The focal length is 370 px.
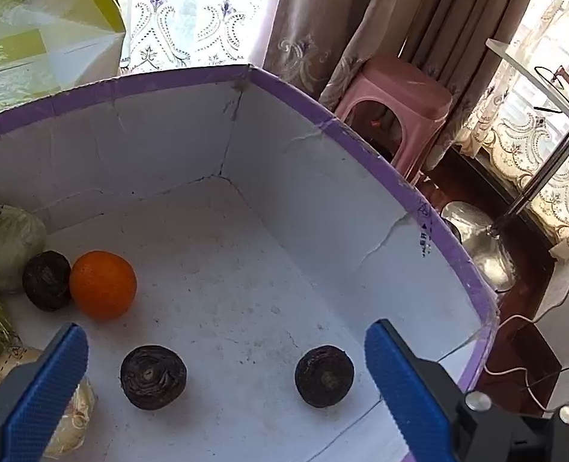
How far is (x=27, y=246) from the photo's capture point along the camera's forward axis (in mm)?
203

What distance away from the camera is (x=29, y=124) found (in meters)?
0.17

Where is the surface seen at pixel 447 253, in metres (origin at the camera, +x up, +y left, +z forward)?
(-0.013, -0.096, 0.203)

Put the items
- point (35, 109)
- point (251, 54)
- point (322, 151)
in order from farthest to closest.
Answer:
point (251, 54) → point (322, 151) → point (35, 109)

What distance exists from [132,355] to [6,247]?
0.11 meters

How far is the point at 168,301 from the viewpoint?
246 millimetres

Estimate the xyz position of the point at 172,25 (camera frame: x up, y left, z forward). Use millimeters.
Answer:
(590, 300, 908)

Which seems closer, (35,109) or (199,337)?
(35,109)

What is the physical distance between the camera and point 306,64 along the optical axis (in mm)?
1006

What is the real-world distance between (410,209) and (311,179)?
0.08 m

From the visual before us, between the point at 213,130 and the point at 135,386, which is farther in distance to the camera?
the point at 213,130

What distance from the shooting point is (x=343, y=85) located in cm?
102.4

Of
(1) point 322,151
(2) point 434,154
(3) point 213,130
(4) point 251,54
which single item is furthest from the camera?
(2) point 434,154

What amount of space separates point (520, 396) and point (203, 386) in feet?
4.11

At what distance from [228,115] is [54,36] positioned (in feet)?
0.52

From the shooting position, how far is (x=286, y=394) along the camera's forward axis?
9.14 inches

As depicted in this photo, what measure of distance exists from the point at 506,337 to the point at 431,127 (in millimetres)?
793

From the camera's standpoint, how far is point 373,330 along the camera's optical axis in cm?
10.7

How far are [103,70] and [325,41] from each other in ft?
2.85

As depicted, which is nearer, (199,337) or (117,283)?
(117,283)

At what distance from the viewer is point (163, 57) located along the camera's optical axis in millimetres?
987

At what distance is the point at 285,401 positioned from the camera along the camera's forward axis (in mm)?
229

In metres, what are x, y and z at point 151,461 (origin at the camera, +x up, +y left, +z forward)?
(-0.137, 0.073, 0.178)
